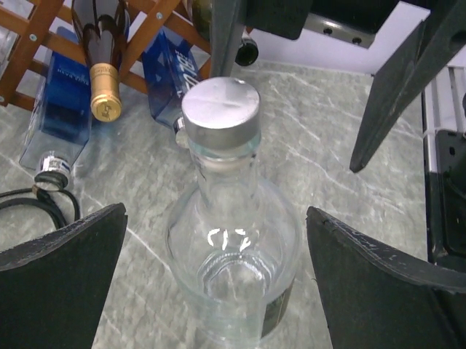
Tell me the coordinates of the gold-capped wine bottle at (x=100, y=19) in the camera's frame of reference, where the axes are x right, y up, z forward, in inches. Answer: -6.3, 7.7, 15.4
